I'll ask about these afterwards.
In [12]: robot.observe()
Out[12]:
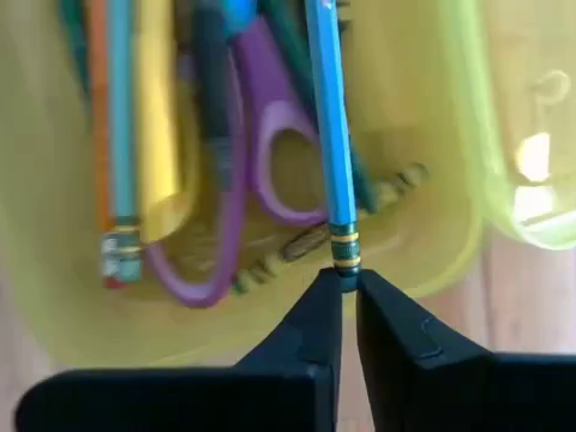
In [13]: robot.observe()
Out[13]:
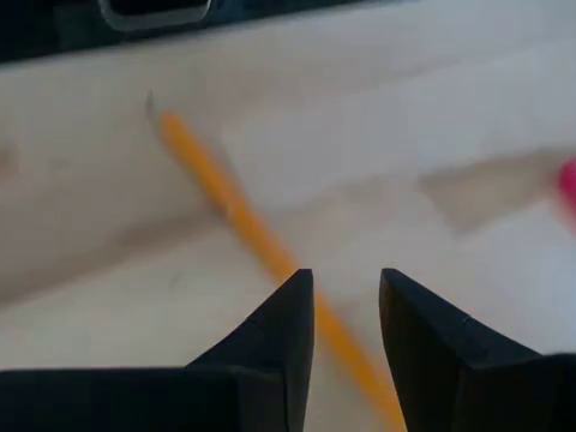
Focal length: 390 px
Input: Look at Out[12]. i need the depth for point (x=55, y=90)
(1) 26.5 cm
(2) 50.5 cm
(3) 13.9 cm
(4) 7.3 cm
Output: (3) 13.9 cm
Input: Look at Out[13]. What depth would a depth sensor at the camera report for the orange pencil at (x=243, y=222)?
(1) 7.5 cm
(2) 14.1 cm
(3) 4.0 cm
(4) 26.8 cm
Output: (2) 14.1 cm
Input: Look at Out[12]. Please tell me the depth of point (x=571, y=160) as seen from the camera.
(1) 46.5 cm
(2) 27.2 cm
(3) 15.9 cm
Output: (3) 15.9 cm
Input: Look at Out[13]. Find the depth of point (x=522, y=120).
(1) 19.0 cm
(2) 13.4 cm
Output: (1) 19.0 cm
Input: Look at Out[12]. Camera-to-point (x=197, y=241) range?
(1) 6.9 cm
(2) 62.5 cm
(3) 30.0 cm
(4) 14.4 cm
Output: (4) 14.4 cm
